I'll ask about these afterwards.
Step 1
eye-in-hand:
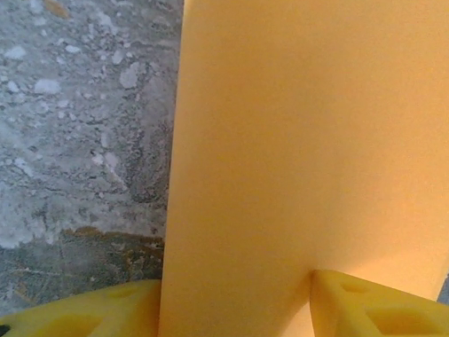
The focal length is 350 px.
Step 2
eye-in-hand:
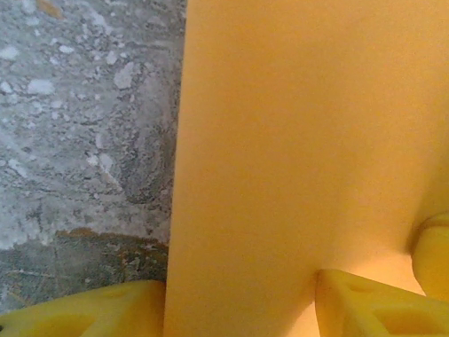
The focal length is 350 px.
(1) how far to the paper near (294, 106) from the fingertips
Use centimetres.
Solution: 5.1
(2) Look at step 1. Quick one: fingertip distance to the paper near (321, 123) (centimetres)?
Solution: 5.0
